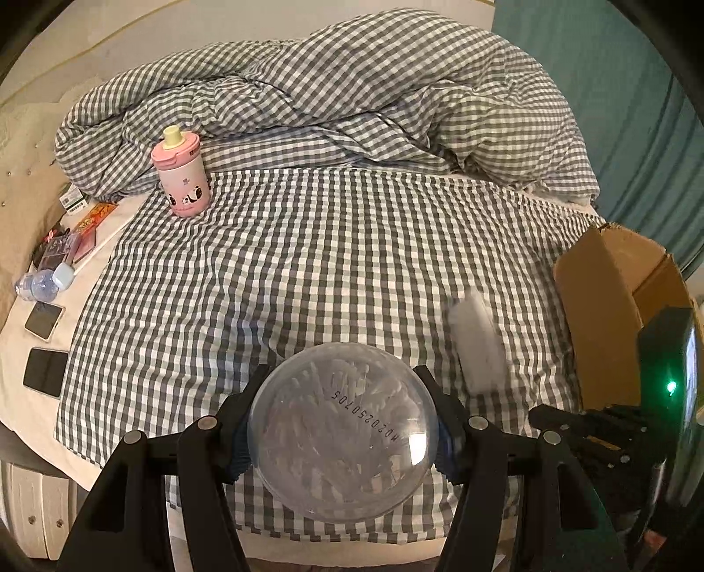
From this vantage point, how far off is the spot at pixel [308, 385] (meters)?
Somewhere near 0.083 m.

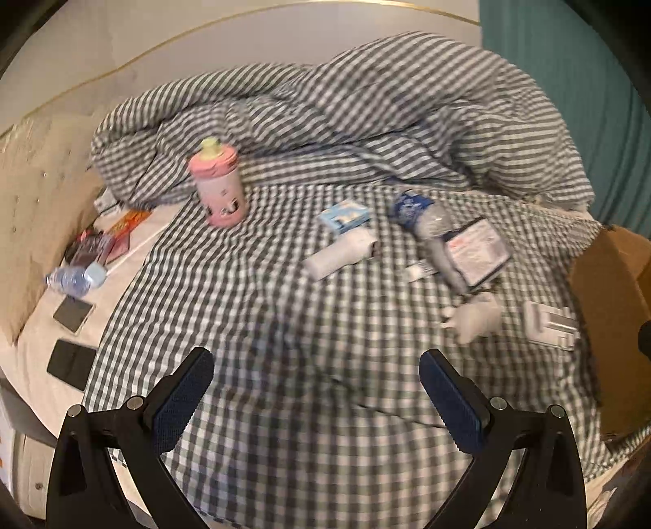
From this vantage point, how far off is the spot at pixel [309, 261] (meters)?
Somewhere near 0.317 m.

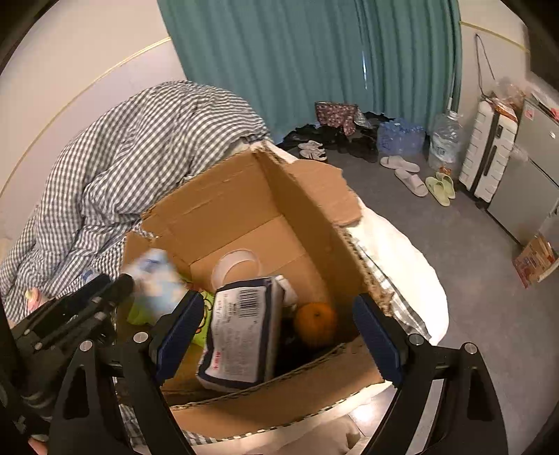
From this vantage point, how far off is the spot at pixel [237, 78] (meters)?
Somewhere near 1.190 m.

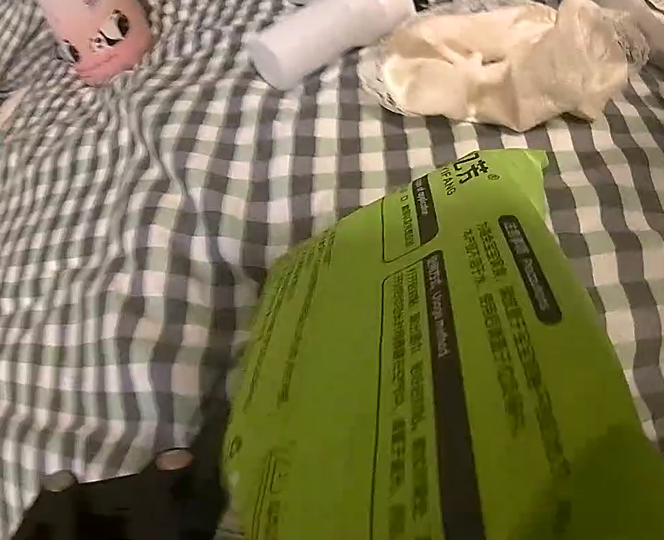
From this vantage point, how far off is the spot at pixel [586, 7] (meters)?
Somewhere near 0.103 m.

